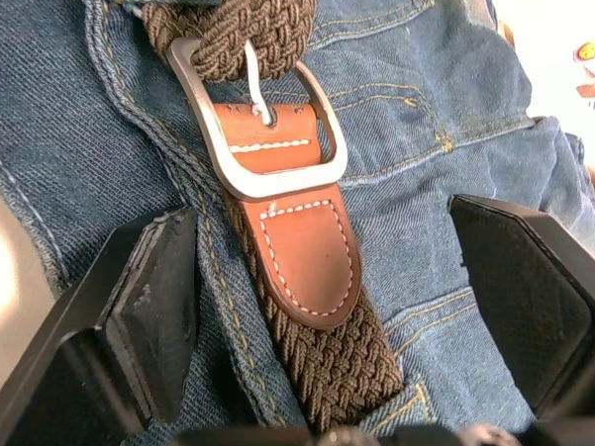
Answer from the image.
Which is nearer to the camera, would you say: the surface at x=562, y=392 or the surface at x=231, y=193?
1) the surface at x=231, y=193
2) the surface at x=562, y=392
2

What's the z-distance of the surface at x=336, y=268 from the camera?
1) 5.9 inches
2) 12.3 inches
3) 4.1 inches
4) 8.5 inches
3

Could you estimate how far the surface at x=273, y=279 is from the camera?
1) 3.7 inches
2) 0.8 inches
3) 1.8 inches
1

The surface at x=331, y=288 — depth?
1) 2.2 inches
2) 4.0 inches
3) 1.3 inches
2

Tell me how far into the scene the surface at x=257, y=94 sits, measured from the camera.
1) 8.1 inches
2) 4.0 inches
2

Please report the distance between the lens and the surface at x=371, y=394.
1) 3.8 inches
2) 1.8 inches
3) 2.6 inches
1

